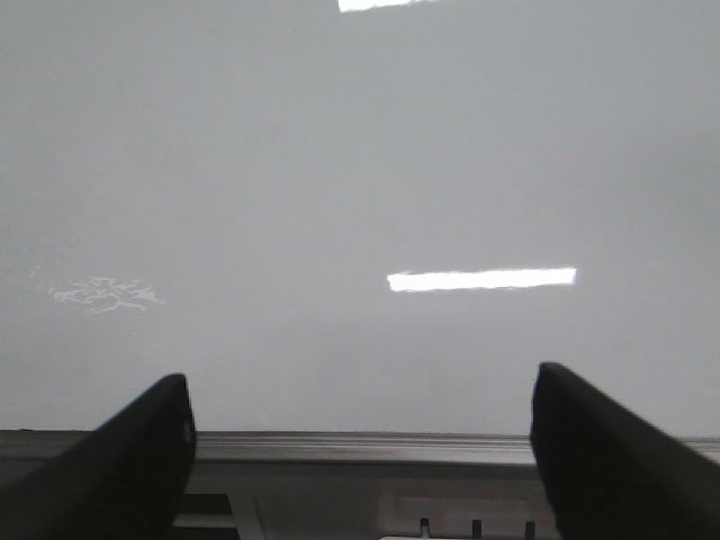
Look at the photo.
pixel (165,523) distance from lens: 97mm
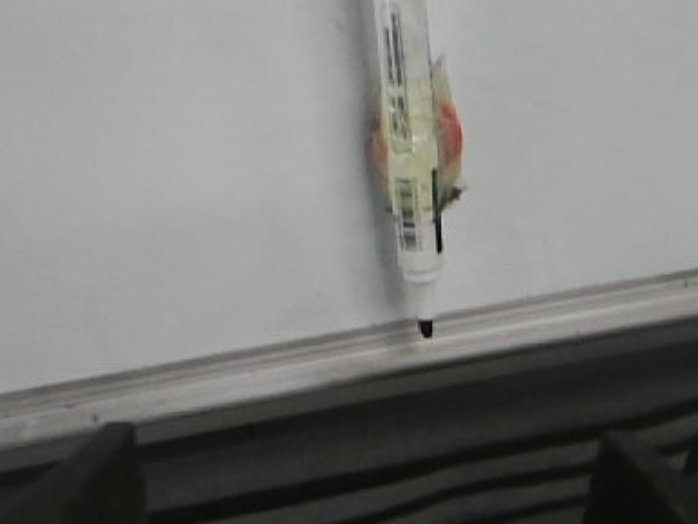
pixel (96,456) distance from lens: 102mm
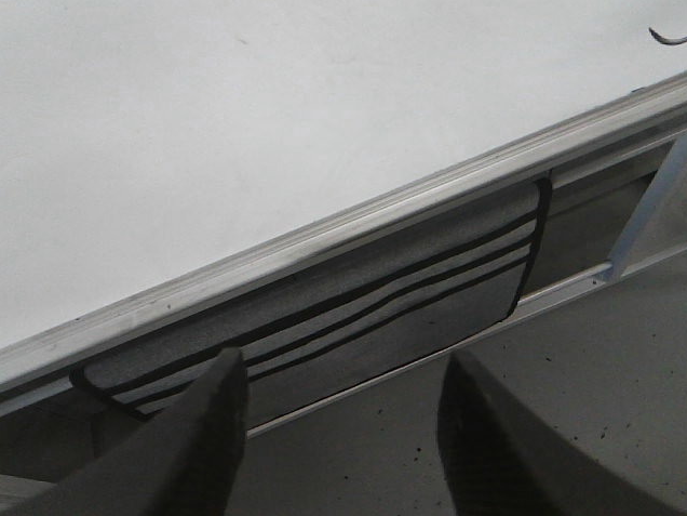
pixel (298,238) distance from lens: 305mm
